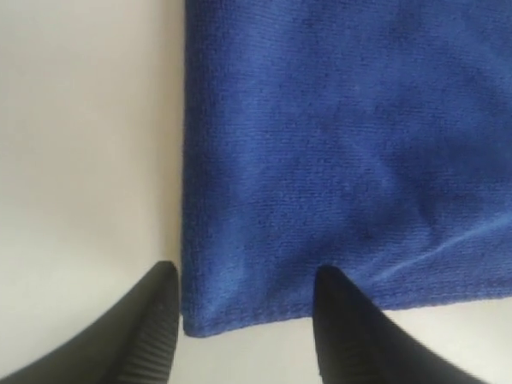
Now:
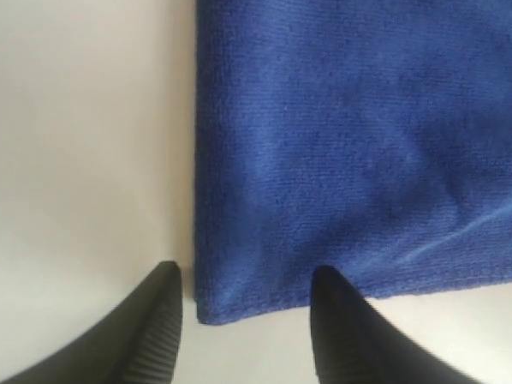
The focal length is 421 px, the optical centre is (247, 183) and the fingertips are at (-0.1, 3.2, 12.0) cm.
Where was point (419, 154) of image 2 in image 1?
[394, 179]
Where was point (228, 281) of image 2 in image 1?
[213, 296]
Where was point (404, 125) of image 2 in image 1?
[380, 151]
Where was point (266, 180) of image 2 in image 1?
[249, 202]
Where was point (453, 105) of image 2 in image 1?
[426, 134]
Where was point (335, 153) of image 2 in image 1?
[314, 177]
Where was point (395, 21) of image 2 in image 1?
[371, 55]
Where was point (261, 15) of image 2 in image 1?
[244, 52]
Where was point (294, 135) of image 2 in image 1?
[275, 160]
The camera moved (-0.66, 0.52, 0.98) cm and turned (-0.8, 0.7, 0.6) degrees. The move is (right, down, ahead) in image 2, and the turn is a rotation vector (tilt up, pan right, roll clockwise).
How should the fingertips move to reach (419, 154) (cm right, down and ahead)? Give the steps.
Match in image 1: (394, 179)
Lens distortion: small
With the camera's turn undone = (394, 179) rotated by (0.8, -0.7, -0.6) degrees = (388, 172)
Disparity in x = 388 - 419 = -31 px
Pixels from centre = 388 - 247 = 141 px
Depth = (focal length × move right - pixels from centre × move ahead) / disparity = (421 × (-0.66) - 141 × 0.98) / (-31) = (-277.86 - 138.18) / (-31) = -416.04 / (-31) = 13.4 cm
Right of the camera = (x - centre x) × depth / focal length = (419 - 247) × 13.4 / 421 = 5.5 cm
Down from the camera = (y - centre y) × depth / focal length = (154 - 183) × 13.4 / 421 = -0.9 cm
Offset = (right, down, depth) - fingertips = (5.5, -0.9, 13.4) - (-0.1, 3.2, 12.0) = (5.6, -4.1, 1.4) cm
Would closing now pinch that exact spot? no
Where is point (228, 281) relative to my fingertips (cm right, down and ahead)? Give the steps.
Match in image 1: (213, 296)
Lens distortion: small
With the camera's turn undone = (213, 296) rotated by (0.8, -0.7, -0.6) degrees = (209, 290)
Disparity in x = 209 - 228 = -19 px
Pixels from centre = 209 - 247 = -38 px
Depth = (focal length × move right - pixels from centre × move ahead) / disparity = (421 × (-0.66) - (-38) × 0.98) / (-19) = (-277.86 - (-37.24)) / (-19) = -240.62 / (-19) = 12.7 cm
Right of the camera = (x - centre x) × depth / focal length = (228 - 247) × 12.7 / 421 = -0.6 cm
Down from the camera = (y - centre y) × depth / focal length = (281 - 183) × 12.7 / 421 = 3.0 cm
Offset = (right, down, depth) - fingertips = (-0.6, 3.0, 12.7) - (-0.1, 3.2, 12.0) = (-0.5, -0.2, 0.7) cm
Would closing now pinch that exact spot? maybe
